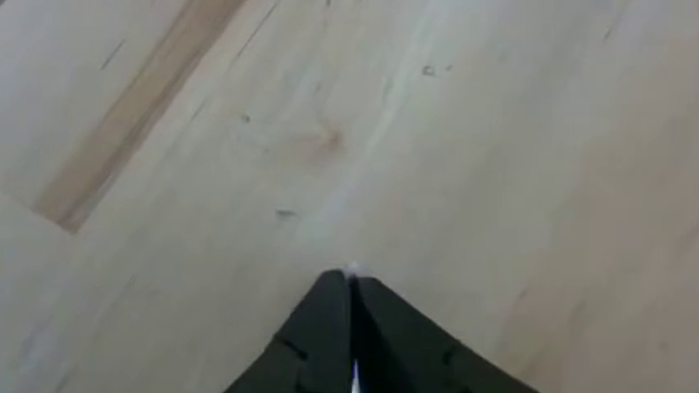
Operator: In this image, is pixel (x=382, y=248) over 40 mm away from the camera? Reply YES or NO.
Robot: YES.
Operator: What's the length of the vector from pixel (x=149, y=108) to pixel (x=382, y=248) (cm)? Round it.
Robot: 5 cm.
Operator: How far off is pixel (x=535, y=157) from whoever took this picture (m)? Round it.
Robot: 0.11 m.
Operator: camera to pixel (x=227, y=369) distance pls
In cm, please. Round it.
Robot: 10 cm.
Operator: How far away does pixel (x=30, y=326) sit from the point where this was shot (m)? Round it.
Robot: 0.09 m.
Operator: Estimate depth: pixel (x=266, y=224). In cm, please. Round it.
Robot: 10 cm.
